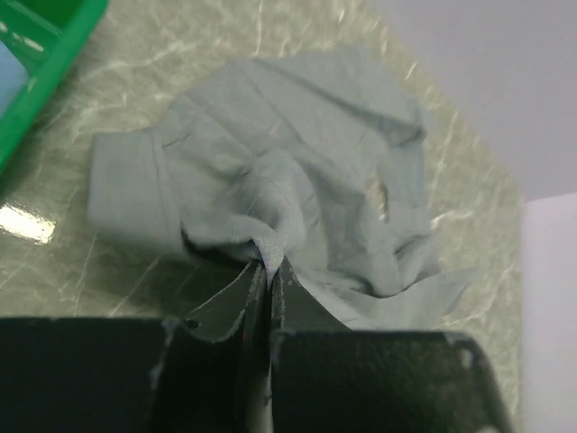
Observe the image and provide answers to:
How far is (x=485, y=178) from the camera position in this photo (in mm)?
748

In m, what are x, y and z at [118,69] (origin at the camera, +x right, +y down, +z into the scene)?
(-0.140, -0.124, 0.289)

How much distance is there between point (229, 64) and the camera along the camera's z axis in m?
0.36

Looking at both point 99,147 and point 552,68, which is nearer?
point 99,147

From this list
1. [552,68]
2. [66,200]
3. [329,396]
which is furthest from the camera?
[552,68]

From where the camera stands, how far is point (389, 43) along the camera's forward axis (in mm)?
579

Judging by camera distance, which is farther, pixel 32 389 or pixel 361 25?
pixel 361 25

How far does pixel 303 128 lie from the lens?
40.3 cm

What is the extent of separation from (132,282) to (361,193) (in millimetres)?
240

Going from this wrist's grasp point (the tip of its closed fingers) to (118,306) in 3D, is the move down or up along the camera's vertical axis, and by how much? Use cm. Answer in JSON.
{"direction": "down", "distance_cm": 4.7}

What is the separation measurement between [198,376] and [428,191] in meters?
0.59

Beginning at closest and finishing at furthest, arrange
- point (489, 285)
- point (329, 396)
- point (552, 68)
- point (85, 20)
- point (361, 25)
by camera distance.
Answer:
point (329, 396), point (85, 20), point (361, 25), point (552, 68), point (489, 285)

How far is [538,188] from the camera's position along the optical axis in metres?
0.86

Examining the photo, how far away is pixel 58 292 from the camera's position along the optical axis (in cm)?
23.9

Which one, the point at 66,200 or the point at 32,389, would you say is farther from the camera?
the point at 66,200

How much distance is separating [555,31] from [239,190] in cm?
55.7

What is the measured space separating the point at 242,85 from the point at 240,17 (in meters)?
0.08

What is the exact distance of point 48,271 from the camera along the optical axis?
9.33 inches

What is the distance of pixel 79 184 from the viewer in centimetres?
25.8

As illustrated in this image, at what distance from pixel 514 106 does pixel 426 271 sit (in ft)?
1.44

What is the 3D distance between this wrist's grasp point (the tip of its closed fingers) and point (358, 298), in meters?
0.24

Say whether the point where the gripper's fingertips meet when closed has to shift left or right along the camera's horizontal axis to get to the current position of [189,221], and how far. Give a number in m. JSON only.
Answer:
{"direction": "left", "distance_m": 0.068}

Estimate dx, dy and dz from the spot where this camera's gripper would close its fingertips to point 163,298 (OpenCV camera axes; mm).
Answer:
(-93, 46, 133)

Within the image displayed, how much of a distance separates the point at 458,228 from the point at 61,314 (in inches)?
23.79

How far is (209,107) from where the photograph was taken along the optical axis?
13.04 inches

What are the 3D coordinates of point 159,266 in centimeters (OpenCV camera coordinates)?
(-10.4, 3.9, 28.5)

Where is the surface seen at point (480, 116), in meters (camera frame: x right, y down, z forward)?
(0.390, -0.206, 0.708)
